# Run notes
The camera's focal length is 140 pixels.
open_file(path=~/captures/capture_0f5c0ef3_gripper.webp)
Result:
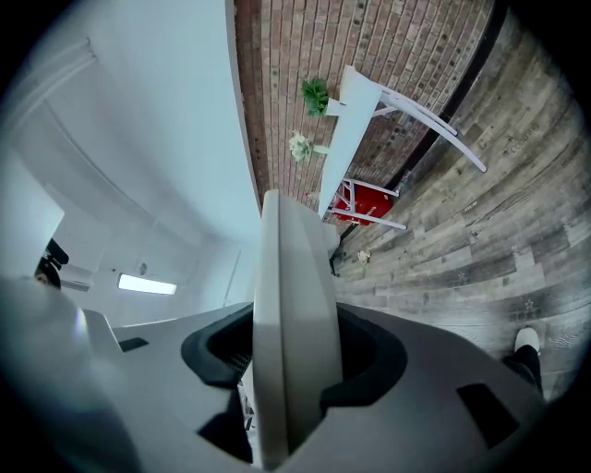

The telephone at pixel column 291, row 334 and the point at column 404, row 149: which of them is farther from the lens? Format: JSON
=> {"result": "point at column 404, row 149"}
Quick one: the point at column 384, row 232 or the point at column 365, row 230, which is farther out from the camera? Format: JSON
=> {"result": "point at column 365, row 230"}
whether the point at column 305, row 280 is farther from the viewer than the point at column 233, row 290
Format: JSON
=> {"result": false}
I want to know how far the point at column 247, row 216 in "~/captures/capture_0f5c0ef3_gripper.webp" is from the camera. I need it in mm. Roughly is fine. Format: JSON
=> {"result_mm": 2114}
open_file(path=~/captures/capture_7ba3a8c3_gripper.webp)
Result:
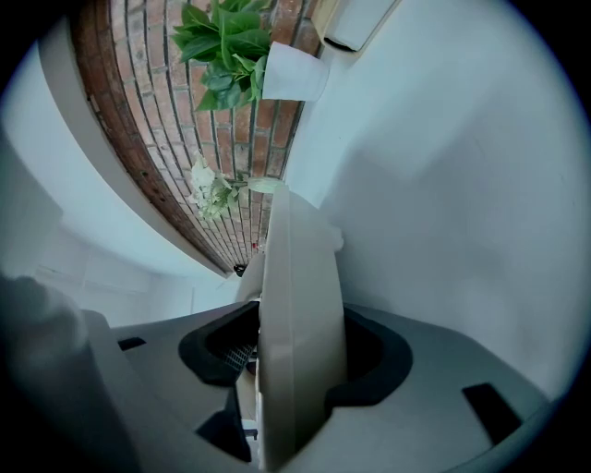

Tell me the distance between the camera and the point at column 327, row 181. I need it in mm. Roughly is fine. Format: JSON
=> {"result_mm": 167}
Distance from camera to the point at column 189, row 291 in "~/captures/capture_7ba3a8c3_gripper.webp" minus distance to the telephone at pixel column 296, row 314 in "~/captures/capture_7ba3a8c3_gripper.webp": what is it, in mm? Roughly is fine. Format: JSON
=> {"result_mm": 2260}
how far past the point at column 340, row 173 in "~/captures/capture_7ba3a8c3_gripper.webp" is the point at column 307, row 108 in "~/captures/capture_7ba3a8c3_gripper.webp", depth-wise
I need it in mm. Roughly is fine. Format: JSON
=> {"result_mm": 123}
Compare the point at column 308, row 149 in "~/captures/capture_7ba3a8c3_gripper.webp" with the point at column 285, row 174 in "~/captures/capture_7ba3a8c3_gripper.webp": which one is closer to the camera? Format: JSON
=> {"result": "point at column 308, row 149 in \"~/captures/capture_7ba3a8c3_gripper.webp\""}
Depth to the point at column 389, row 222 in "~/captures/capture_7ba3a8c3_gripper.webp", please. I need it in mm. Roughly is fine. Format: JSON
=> {"result_mm": 80}
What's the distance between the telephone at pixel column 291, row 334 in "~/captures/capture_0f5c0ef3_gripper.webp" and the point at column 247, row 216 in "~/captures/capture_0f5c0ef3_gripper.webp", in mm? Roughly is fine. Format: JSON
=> {"result_mm": 2211}
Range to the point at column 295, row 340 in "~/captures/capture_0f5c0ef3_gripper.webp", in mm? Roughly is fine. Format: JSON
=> {"result_mm": 61}
